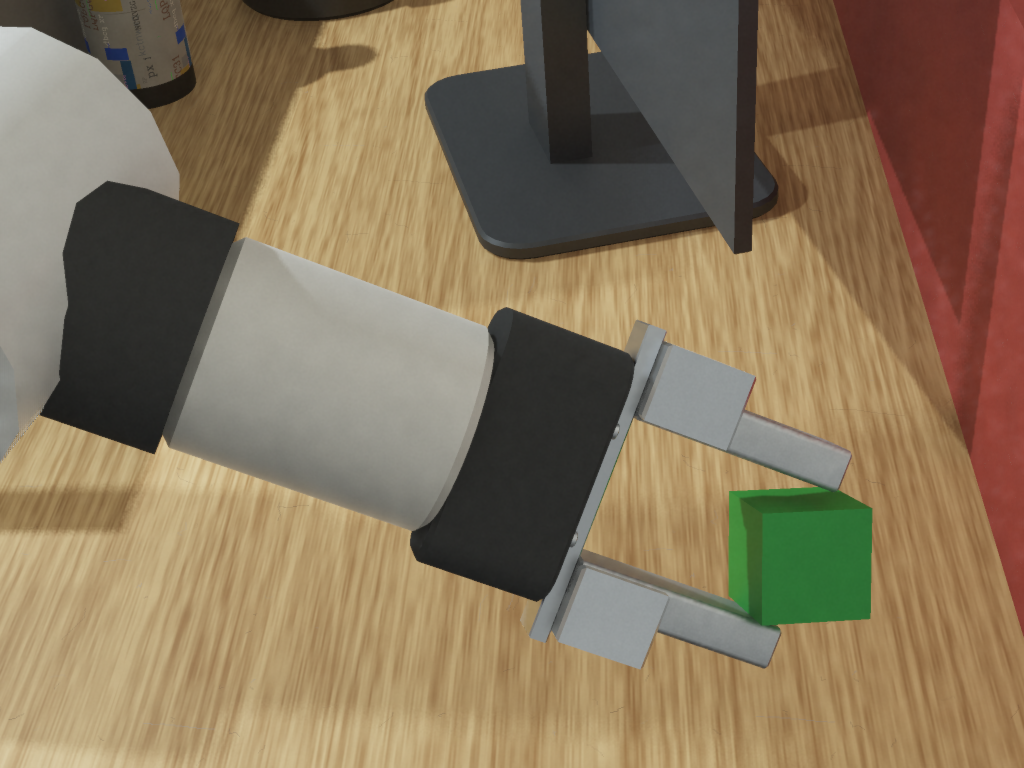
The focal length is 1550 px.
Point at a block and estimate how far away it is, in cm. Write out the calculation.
Location: (800, 555)
Edge pixels: (729, 556), (871, 556)
Size in pixels = 871 - 729 = 142 px
Physical size: about 4.5 cm
Distance = focal length * physical size / size in pixels = 1550 * 4.5 / 142 = 49.1 cm
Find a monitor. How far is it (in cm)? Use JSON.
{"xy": [616, 162], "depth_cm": 88.6}
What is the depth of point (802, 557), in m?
0.461
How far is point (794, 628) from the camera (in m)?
0.600
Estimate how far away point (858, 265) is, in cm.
80.1
